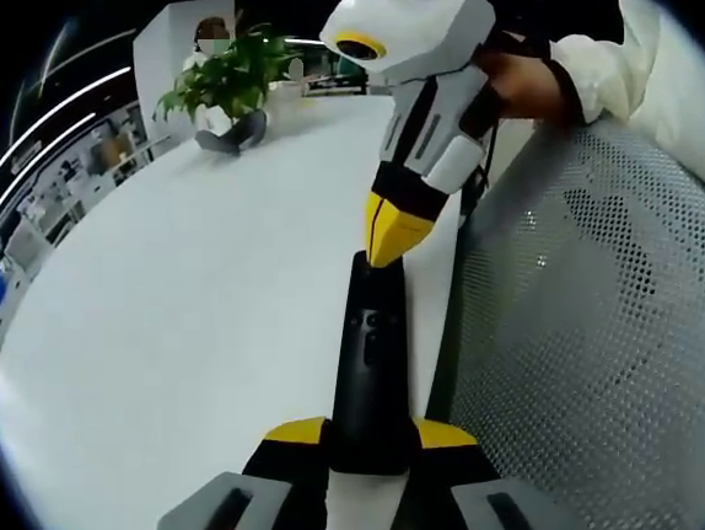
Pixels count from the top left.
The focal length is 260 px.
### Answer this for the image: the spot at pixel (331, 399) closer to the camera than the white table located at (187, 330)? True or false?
true

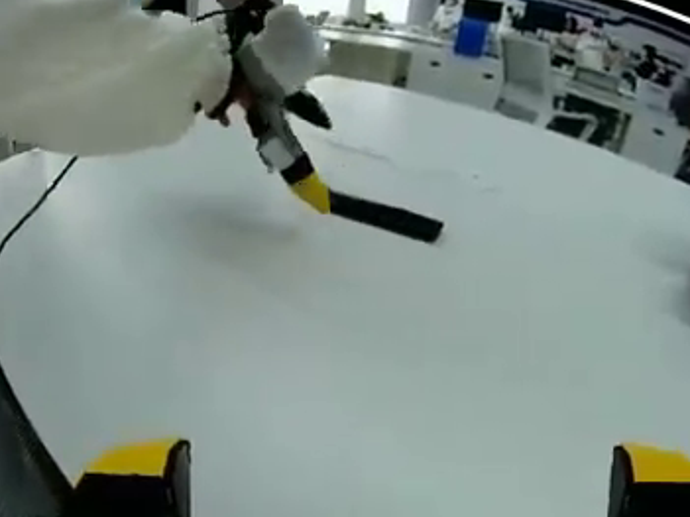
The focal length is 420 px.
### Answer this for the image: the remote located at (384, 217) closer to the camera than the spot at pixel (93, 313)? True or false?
false

